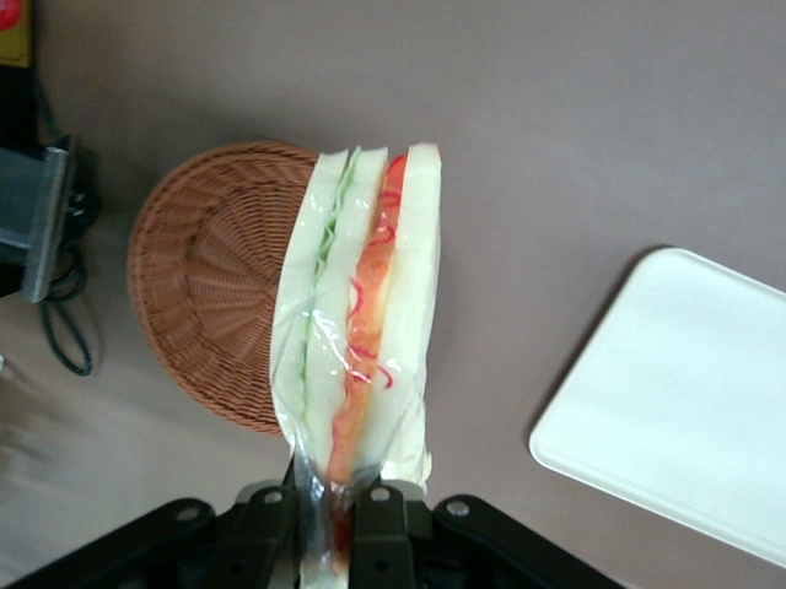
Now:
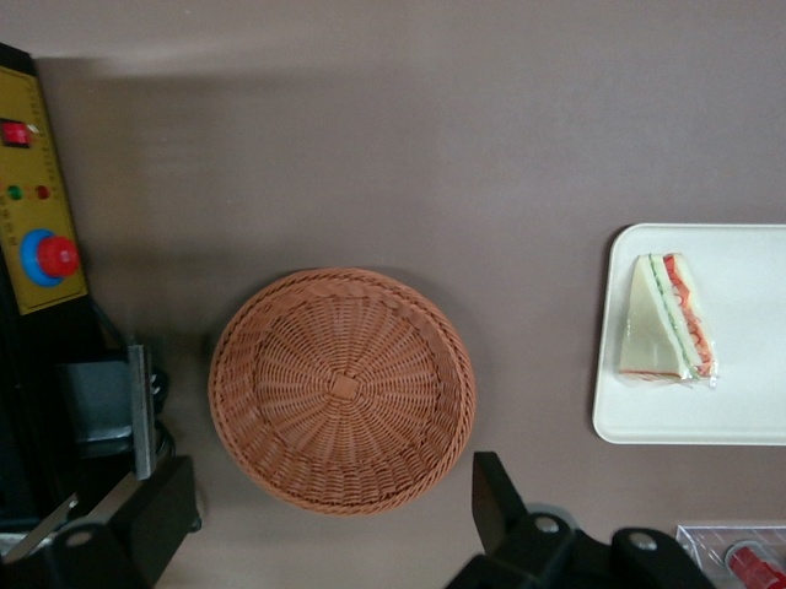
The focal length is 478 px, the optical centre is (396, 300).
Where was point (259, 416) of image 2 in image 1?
[184, 286]
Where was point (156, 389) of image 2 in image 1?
[79, 211]
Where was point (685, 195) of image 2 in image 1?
[750, 239]
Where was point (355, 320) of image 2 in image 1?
hidden
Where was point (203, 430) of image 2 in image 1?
[121, 276]
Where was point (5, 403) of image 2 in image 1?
out of view
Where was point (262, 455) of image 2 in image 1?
[170, 328]
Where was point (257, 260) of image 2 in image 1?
[238, 111]
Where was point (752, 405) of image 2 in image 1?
[699, 485]
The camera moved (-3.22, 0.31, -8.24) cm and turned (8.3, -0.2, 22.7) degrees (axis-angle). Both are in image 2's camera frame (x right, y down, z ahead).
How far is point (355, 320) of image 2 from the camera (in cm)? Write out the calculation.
Same point in image 1: hidden, so can't triangulate
Depth ≈ 54.1 cm
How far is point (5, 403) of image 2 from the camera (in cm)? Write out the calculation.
Same point in image 1: out of view, so can't triangulate
Depth ≈ 44.5 cm
